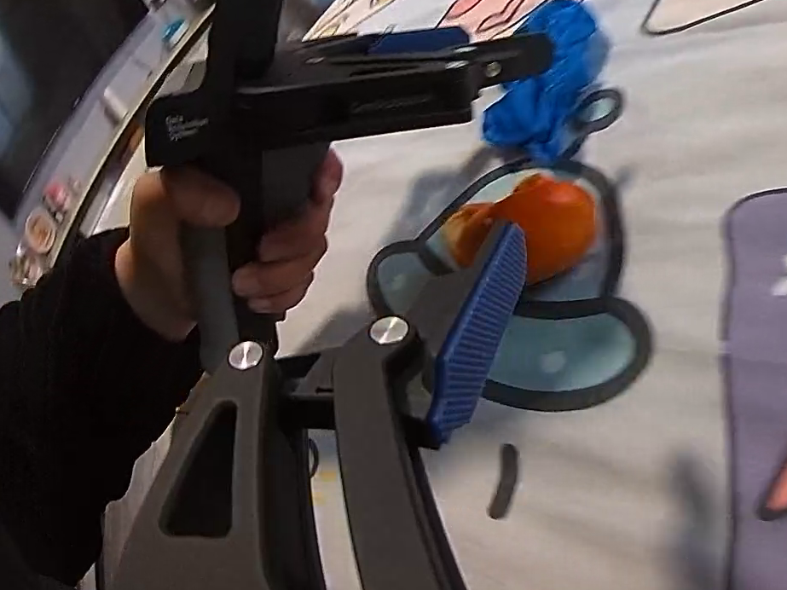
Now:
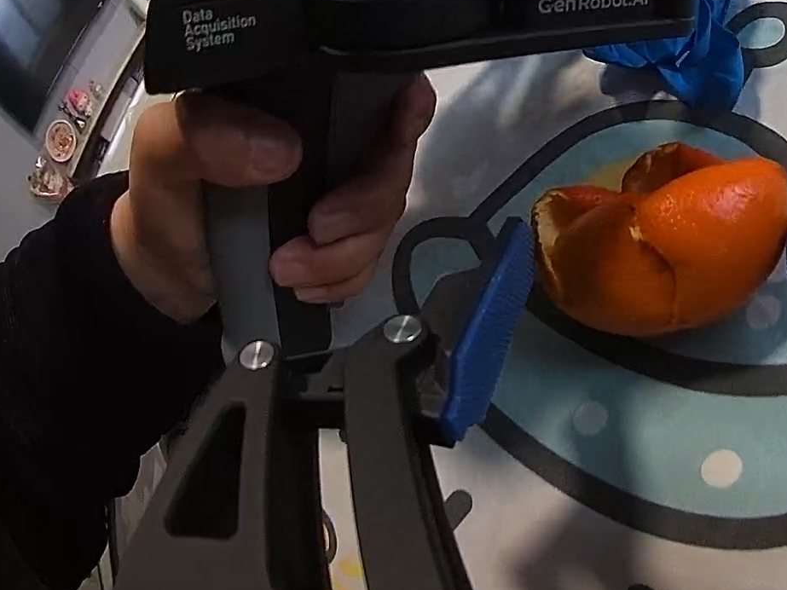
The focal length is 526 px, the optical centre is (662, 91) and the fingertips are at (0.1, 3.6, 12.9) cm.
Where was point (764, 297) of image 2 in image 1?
[582, 264]
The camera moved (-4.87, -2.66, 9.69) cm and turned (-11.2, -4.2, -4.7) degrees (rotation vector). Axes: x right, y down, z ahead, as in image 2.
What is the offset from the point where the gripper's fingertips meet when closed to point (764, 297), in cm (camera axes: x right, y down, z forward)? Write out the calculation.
Match in image 1: (582, 264)
Lens distortion: too large to triangulate
Estimated depth ≈ 12.8 cm
Right of the camera ≈ 2.7 cm
Down from the camera ≈ 5.4 cm
Offset = (right, down, depth) − fingertips = (2.7, 5.4, 12.8) − (0.1, 3.6, 12.9) = (2.6, 1.8, -0.1) cm
Between the fingers? maybe
